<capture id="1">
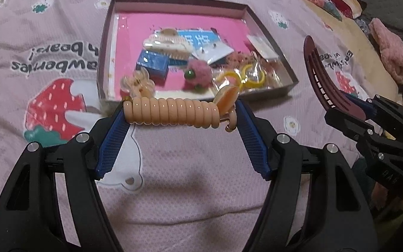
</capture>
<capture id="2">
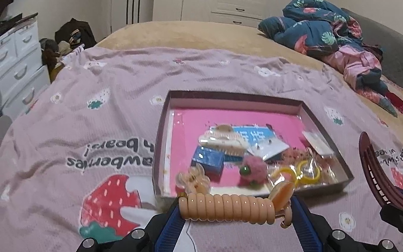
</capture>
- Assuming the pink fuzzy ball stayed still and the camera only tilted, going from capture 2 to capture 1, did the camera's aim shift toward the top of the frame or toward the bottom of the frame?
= toward the bottom of the frame
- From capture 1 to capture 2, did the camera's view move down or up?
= up
